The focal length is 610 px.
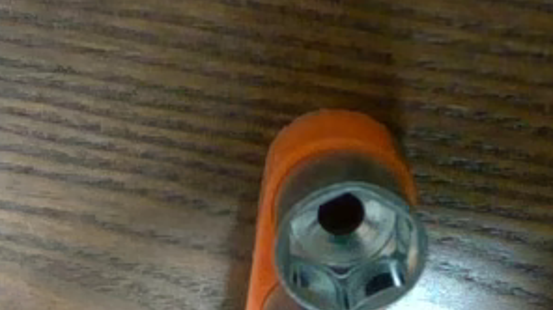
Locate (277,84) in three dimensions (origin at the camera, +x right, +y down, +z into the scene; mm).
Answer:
(0, -9, 79)

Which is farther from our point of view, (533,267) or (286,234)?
(533,267)

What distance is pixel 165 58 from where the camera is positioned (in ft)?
0.254

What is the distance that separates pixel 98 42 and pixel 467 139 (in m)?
0.050

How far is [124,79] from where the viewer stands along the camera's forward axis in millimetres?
79

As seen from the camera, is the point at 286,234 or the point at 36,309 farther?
the point at 36,309

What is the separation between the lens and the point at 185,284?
0.090m

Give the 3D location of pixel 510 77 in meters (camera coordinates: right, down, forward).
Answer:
(0.030, -0.010, 0.078)

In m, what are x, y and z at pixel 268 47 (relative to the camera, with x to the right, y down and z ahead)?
(-0.001, -0.013, 0.077)

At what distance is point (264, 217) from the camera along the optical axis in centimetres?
7.4

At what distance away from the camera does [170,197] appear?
8.5cm

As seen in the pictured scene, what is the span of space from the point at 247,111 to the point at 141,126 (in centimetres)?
1.4

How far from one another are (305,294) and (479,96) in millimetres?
35

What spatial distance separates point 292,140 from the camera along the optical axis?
0.075 meters

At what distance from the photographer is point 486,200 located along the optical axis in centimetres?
8.4

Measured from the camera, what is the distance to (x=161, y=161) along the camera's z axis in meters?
0.083

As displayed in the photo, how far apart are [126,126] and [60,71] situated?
11 millimetres

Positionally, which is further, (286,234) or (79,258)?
(79,258)

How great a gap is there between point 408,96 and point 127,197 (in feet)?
0.133

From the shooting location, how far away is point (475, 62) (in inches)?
3.02
